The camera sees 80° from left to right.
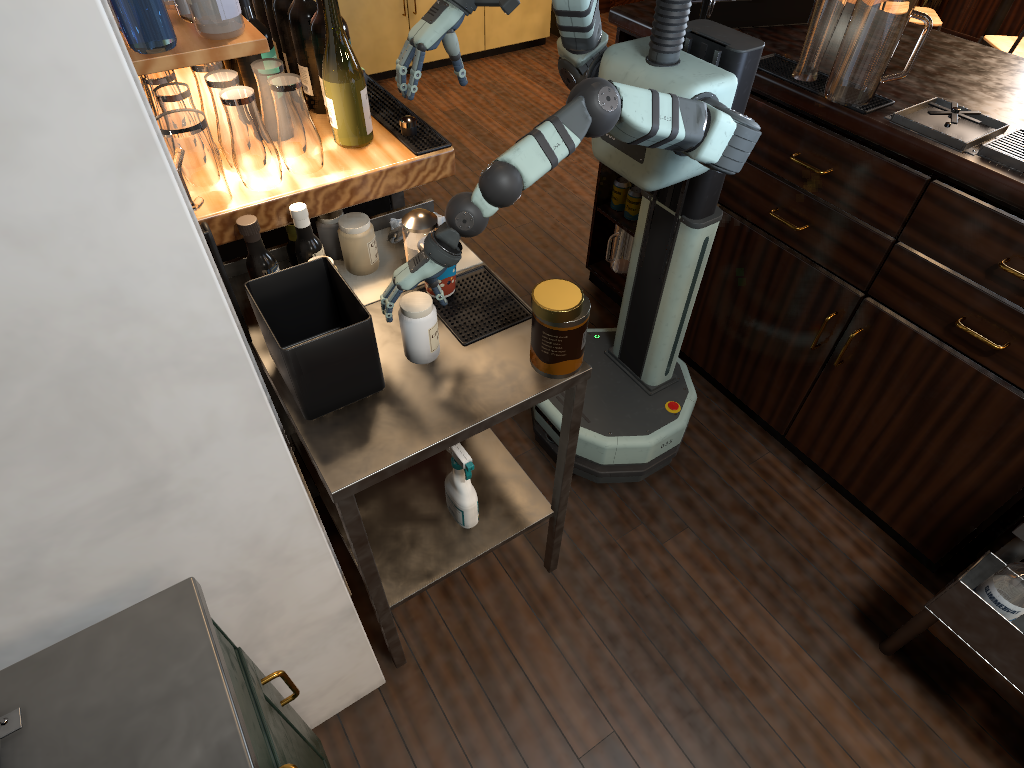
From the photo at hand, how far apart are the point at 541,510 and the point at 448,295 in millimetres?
604

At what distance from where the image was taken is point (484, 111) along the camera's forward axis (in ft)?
12.589

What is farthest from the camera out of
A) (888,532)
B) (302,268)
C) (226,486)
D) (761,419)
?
(761,419)

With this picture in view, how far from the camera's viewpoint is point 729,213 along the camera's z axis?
182.7cm

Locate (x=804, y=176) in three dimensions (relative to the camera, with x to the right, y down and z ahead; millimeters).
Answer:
(756, -537, 1570)

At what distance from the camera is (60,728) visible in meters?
0.668

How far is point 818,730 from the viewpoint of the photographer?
1.490m

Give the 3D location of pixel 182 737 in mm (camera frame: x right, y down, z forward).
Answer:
(-360, 387, 664)

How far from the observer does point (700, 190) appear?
141.9cm

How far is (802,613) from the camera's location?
168.7cm

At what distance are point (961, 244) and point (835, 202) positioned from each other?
0.998 feet

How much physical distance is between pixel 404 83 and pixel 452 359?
0.472 meters

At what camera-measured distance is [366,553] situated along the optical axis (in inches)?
44.26

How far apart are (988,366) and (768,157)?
0.738 meters

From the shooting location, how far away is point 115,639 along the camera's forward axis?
733mm

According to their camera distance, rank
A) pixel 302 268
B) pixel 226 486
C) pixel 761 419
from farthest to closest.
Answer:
pixel 761 419
pixel 302 268
pixel 226 486

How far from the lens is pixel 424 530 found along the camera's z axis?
1.484 meters

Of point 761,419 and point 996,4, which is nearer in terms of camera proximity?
point 761,419

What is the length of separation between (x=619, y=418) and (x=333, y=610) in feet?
3.285

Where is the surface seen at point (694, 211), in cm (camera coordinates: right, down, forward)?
(43.9, -41.5, 146.0)

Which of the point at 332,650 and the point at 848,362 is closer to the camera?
the point at 332,650

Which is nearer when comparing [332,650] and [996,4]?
[332,650]

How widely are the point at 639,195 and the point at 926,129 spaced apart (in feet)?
3.395
